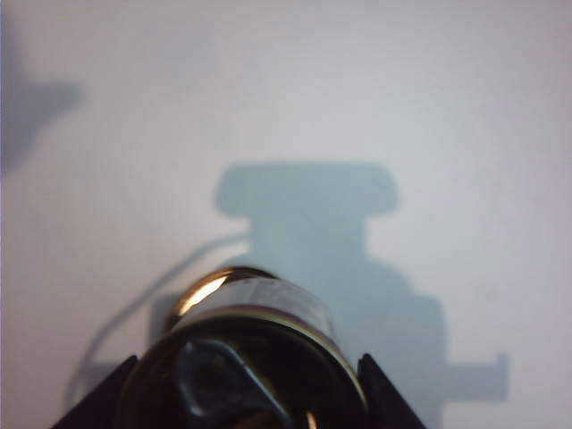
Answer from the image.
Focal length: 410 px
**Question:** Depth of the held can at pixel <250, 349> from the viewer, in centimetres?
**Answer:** 8.7

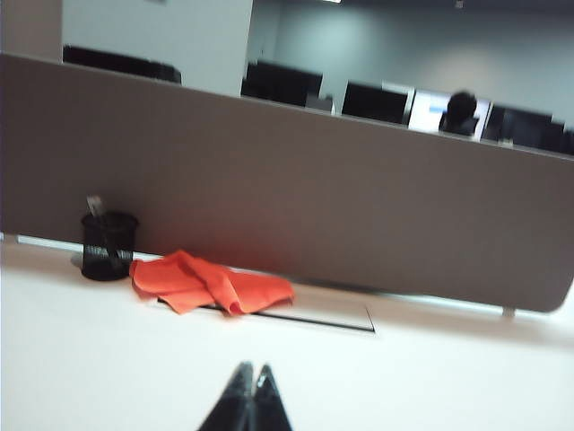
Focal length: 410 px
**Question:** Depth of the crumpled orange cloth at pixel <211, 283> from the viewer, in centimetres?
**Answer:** 72.0

